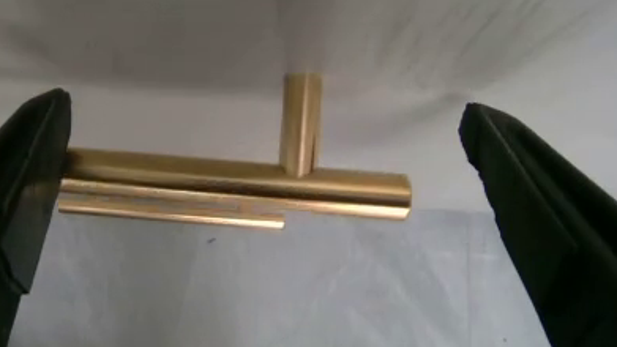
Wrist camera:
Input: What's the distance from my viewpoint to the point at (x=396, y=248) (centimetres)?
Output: Somewhere near 58 centimetres.
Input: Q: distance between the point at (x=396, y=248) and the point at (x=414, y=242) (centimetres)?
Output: roughly 2 centimetres
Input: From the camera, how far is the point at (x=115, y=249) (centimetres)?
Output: 52 centimetres, roughly.
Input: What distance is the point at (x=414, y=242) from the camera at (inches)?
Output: Close to 23 inches.
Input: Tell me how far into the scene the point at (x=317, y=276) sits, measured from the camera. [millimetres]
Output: Approximately 559 millimetres.
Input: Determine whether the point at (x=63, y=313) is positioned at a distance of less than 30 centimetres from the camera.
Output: No.
